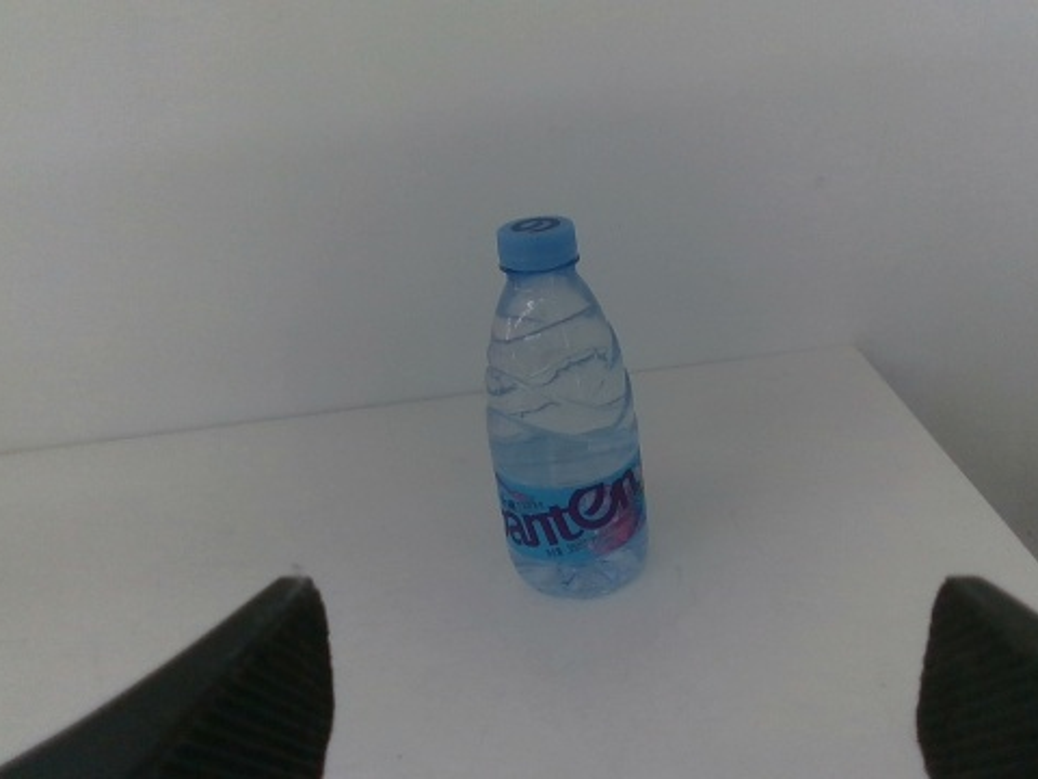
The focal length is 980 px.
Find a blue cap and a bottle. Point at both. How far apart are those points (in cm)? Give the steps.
Blue cap: at (539, 249), depth ≈ 37.6 cm
Bottle: at (563, 420), depth ≈ 39.7 cm
Difference in the image plane ≈ 6.7 cm
Depth difference = 39.7 − 37.6 = 2.1 cm
Total distance = √(difference in the image plane² + depth difference²) = √(6.7² + 2.1²) = 7.0 cm
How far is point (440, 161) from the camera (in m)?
0.595
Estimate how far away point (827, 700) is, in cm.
36.9
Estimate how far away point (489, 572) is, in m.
0.465
